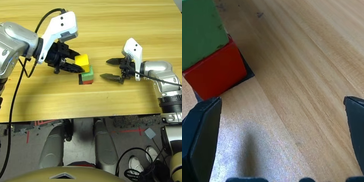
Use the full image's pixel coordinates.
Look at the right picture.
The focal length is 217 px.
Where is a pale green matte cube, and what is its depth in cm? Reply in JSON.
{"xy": [183, 36], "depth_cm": 12.0}
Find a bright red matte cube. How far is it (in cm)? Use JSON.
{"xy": [216, 71], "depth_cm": 15.2}
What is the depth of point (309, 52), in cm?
17.9
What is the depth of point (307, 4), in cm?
20.9
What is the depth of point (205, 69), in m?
0.14
